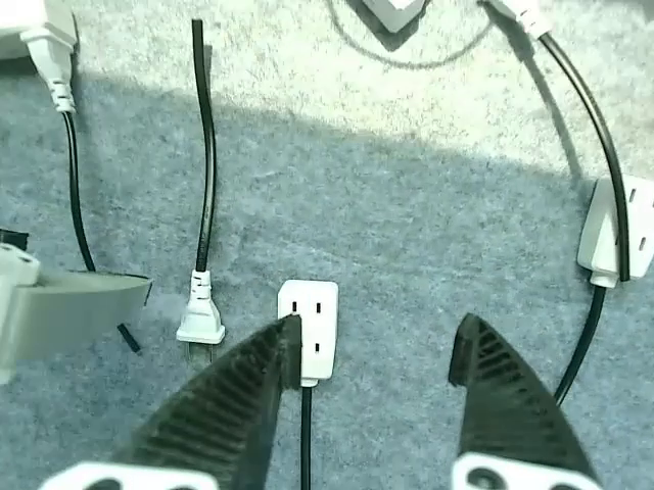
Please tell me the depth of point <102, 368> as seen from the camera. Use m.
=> 0.259 m
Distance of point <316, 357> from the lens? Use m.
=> 0.235 m
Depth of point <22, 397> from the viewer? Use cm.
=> 26.1 cm
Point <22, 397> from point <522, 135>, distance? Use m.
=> 0.312 m
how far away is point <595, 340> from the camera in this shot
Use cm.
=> 25.1 cm
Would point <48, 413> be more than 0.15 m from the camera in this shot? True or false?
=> true
